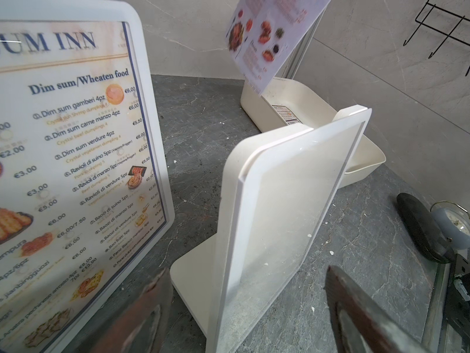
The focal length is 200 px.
gripper to the DIM SUM INN menu at [65, 211] move?? left right up down fwd back
(in centimeters)
=> 12.5 cm left, 0.3 cm up and 4.6 cm forward
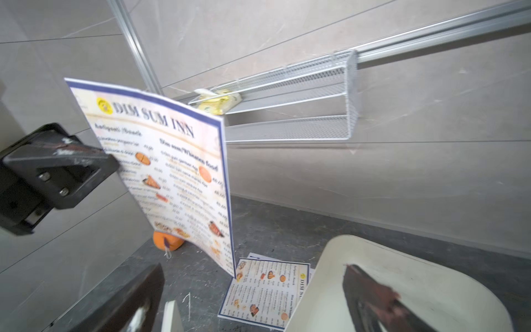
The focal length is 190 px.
gripper to the DIM SUM INN menu at [164, 140] move?? left right up down fwd back
(in centimeters)
=> 7.9 cm left, 3.6 cm up and 8.8 cm forward
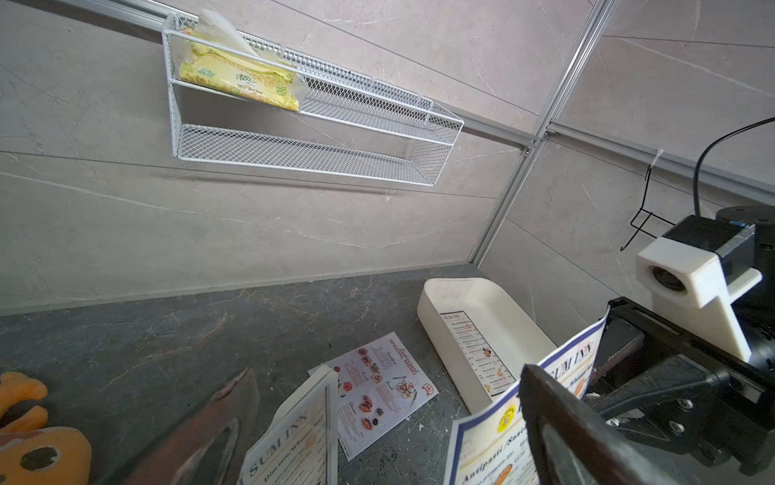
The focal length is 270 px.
gripper to the DIM SUM INN sheet at [488, 455] move?? left right up down fwd back
(in centimeters)
=> 5.3 cm right, 7.2 cm down and 1.4 cm forward
